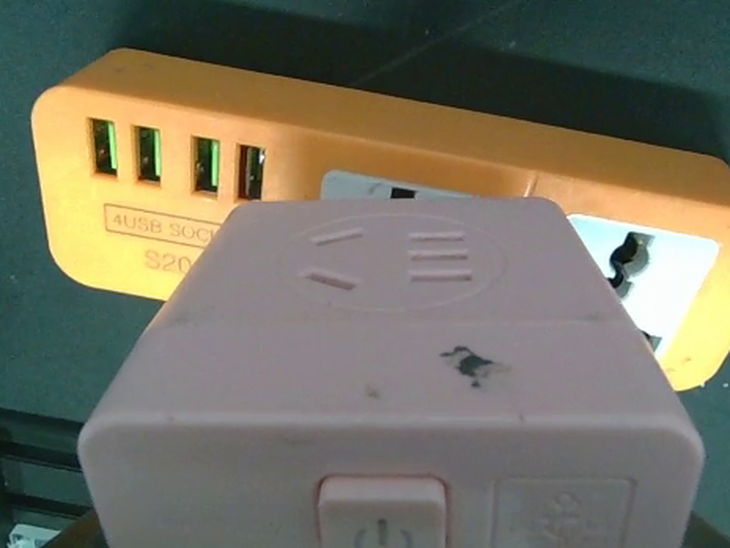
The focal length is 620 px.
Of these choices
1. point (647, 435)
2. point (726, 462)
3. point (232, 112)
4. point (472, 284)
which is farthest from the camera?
point (726, 462)

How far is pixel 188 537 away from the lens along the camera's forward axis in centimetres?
7.2

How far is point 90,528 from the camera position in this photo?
3.04 inches

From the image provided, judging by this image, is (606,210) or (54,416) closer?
(606,210)

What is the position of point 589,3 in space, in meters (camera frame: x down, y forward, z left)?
(-0.059, 0.133, -0.049)

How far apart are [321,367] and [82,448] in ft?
0.09

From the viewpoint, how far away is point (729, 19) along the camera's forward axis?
0.13 m

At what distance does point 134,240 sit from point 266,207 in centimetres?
4.3

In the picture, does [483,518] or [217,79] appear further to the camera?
[217,79]

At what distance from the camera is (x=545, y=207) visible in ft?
0.37

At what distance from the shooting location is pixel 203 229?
5.35 inches

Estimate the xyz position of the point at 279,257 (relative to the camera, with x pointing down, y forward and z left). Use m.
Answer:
(-0.003, 0.096, 0.013)

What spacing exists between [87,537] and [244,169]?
7.7 cm

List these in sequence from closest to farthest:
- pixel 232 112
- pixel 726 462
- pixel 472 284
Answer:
pixel 472 284 → pixel 232 112 → pixel 726 462

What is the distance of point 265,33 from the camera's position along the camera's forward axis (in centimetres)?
14.3

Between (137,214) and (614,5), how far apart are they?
11.3 centimetres

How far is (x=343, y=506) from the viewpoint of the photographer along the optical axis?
67mm

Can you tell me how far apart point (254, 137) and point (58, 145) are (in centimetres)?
4.2

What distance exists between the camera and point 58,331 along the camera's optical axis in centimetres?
19.6

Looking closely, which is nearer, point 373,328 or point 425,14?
point 373,328

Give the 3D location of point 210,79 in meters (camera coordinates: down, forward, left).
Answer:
(-0.043, 0.136, 0.034)

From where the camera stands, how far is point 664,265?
0.13 m

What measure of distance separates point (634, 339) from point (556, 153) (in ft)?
0.21
